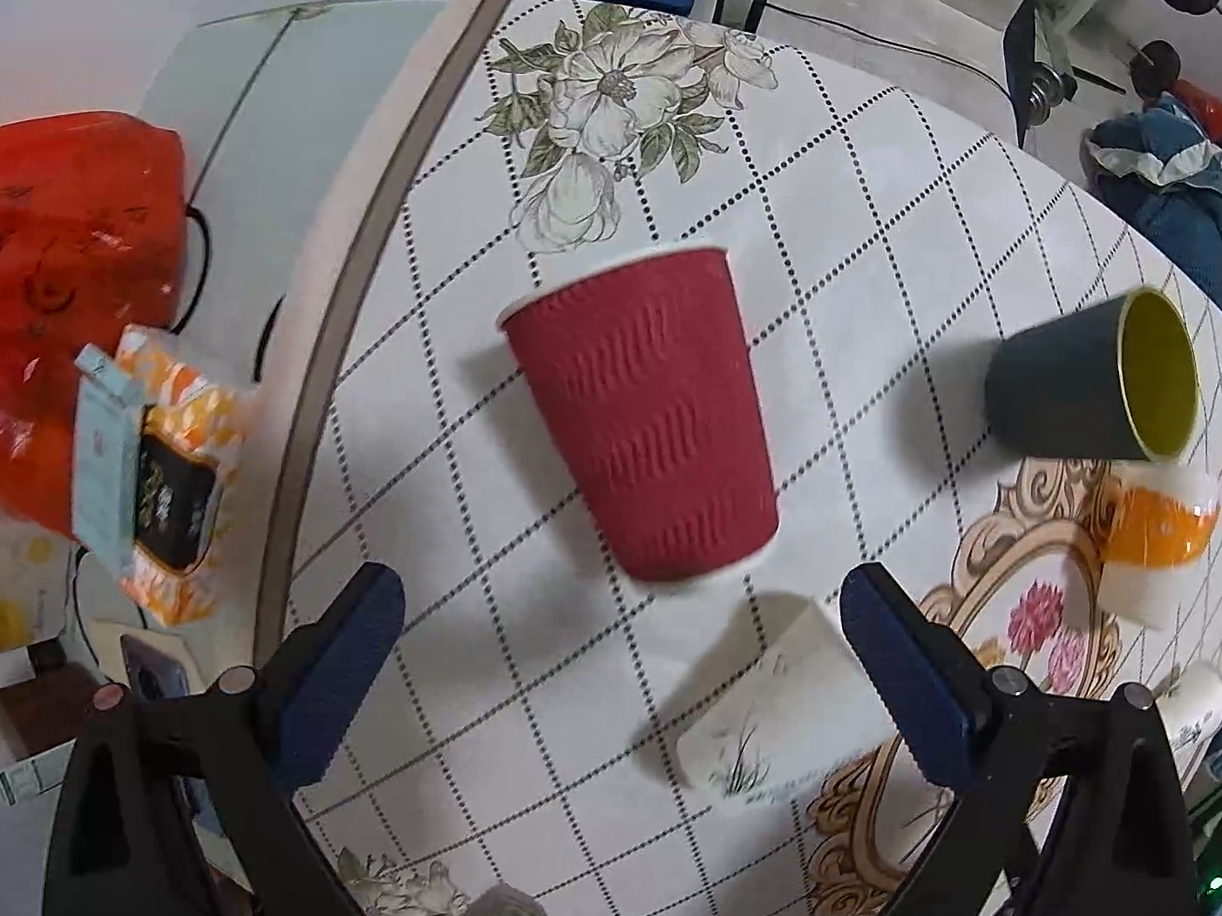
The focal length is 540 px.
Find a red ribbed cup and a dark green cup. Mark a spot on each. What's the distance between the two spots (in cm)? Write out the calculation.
Red ribbed cup: at (637, 363), depth ≈ 15.9 cm
Dark green cup: at (1058, 410), depth ≈ 17.0 cm
Offset in the image plane ≈ 18.1 cm
Depth offset = 17.0 - 15.9 = 1.1 cm
Straight-line distance = √(offset in the image plane² + depth offset²) = √(18.1² + 1.1²) = 18.1 cm
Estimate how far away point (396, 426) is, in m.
0.240
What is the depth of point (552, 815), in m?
0.224
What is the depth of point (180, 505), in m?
0.189
